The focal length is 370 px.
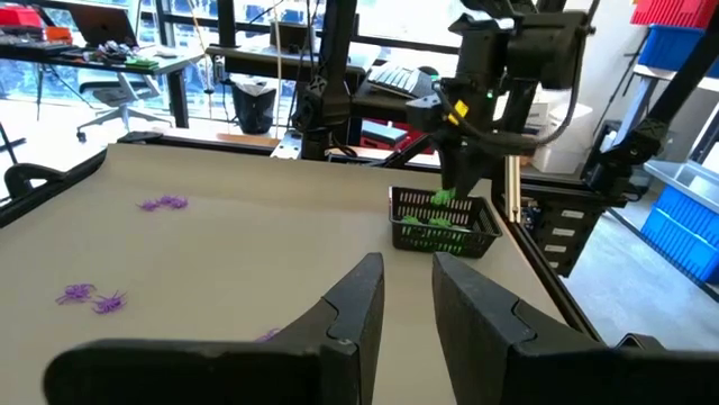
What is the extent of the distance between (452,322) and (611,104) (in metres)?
3.52

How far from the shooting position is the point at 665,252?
6.980 ft

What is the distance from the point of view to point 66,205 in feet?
1.70

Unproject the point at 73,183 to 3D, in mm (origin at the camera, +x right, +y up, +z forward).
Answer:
(-455, 35, 567)

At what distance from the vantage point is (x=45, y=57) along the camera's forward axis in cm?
173.8

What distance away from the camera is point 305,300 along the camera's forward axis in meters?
0.42

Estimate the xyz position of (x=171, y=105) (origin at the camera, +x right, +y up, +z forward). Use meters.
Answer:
(-1.153, 0.608, 2.176)

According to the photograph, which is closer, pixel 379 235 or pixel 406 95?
pixel 379 235

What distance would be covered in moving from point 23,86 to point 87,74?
88.1cm

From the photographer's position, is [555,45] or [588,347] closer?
[588,347]

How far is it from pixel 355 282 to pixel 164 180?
628mm

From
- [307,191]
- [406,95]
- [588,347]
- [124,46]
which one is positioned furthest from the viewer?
[124,46]

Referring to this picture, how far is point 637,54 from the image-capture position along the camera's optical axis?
272.5cm

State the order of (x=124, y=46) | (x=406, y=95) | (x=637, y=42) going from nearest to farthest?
1. (x=406, y=95)
2. (x=124, y=46)
3. (x=637, y=42)

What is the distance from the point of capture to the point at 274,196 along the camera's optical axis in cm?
61.6

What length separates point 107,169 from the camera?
619 millimetres

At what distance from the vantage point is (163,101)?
9.811 ft

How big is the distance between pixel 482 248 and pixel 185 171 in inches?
19.98

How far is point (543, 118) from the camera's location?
2.98m

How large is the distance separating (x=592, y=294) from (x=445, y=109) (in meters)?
1.78

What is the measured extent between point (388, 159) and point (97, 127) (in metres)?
3.19

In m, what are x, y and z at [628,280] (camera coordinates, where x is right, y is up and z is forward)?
(1.393, -0.389, 1.887)

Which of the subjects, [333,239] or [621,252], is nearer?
[333,239]
